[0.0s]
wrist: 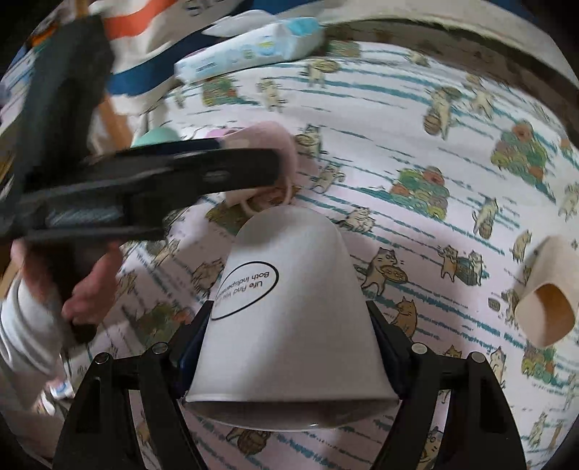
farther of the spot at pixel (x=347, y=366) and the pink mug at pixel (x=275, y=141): The pink mug at pixel (x=275, y=141).
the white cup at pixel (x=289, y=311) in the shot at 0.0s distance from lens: 3.0 in.
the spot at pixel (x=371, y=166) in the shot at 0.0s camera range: 9.7 in.
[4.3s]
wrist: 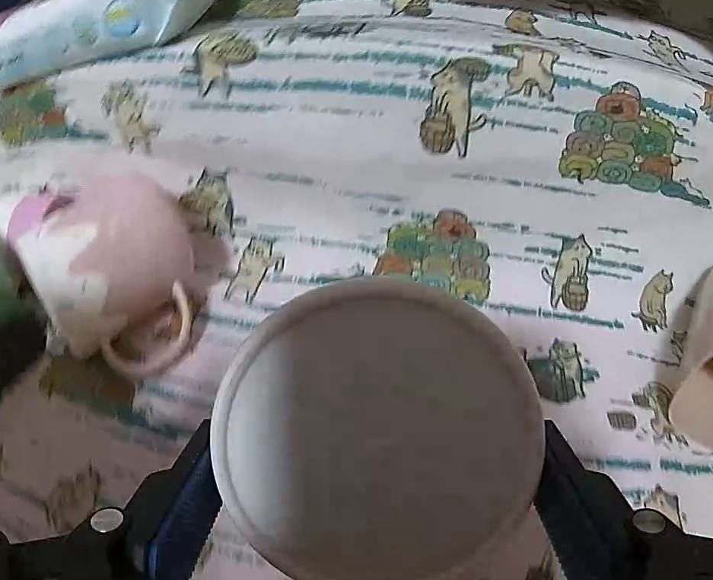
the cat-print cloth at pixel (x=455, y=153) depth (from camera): 9.7 in.
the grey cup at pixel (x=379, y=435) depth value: 3.7 in.
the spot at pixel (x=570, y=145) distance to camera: 9.0 in.
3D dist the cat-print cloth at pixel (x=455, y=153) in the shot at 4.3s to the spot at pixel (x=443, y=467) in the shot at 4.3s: 7.8 in.
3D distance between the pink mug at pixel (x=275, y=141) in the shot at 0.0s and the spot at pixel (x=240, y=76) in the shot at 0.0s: 4.9 in.
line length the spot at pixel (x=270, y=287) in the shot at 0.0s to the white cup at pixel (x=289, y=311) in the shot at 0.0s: 0.5 in.
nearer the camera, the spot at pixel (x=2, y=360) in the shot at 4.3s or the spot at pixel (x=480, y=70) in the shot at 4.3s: The spot at pixel (x=2, y=360) in the shot at 4.3s.
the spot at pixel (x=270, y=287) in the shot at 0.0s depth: 3.4 in.
